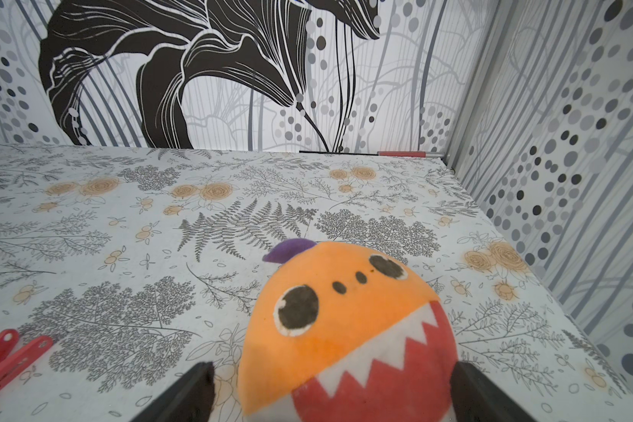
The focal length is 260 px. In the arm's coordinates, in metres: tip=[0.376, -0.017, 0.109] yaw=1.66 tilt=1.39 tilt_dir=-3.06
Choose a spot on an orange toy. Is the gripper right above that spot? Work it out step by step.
Orange toy: pixel (327, 318)
Spot straight below the gripper: (333, 384)
Offset right in the image ~ -0.003 m
Offset up in the image ~ 0.023 m
Image right, in the arm's axes = (cos(yaw), sin(yaw)) = (cos(1.66), sin(1.66)) = (-0.089, 0.996)
Image up, in the arm's axes = (-sin(yaw), cos(yaw)) = (-0.996, -0.089)
Move = offset right * image right + offset up * image up = -0.003 * (-0.089, 0.996) + 0.023 * (-0.996, -0.089) = (-0.023, -0.005) m
Target = tip + move = (0.376, -0.017) + (-0.023, -0.005) = (0.353, -0.022) m
Distance to move = sqrt((-0.023)**2 + (-0.005)**2) = 0.024 m
Lined up (within 0.02 m)? 0.024 >= 0.02, so no
